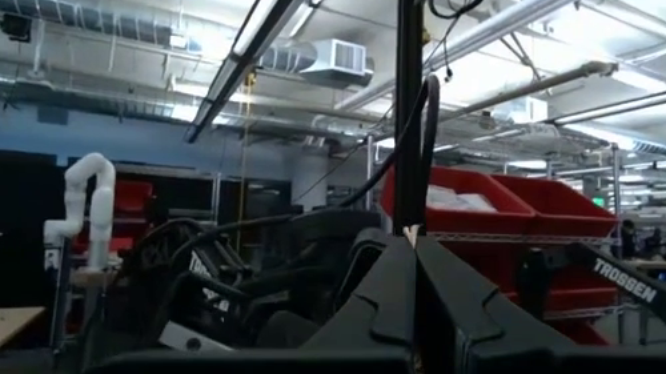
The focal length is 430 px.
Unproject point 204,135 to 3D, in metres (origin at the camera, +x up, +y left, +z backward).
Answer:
(0.598, 1.472, -5.083)

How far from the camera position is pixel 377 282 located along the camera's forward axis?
0.079m

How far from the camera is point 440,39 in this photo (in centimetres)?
333.7

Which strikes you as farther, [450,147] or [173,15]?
[450,147]

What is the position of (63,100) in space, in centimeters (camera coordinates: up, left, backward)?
(87.8, 272.9, -455.0)

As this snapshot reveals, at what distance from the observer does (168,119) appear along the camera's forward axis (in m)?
4.948

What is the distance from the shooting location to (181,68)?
4.408 meters

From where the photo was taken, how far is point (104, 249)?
2562 millimetres

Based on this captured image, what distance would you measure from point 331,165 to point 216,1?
2.375 metres

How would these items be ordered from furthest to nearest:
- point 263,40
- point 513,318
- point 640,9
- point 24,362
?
1. point 24,362
2. point 640,9
3. point 263,40
4. point 513,318

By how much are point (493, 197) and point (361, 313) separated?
2517 millimetres

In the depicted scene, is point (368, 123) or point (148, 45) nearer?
point (148, 45)

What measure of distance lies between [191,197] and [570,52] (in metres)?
4.061

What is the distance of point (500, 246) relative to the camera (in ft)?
7.281

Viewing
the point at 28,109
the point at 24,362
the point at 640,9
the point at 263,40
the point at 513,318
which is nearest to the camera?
the point at 513,318

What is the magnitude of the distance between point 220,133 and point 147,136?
77.5cm

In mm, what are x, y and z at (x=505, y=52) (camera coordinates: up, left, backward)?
(1218, -1561, -3783)

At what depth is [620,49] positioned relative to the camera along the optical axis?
12.110 ft

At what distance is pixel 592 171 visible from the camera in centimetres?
487.9

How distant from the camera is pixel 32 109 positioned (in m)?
4.547

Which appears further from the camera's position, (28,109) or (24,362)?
(28,109)

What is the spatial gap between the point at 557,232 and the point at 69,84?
4.436 metres

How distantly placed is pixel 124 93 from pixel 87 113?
567mm
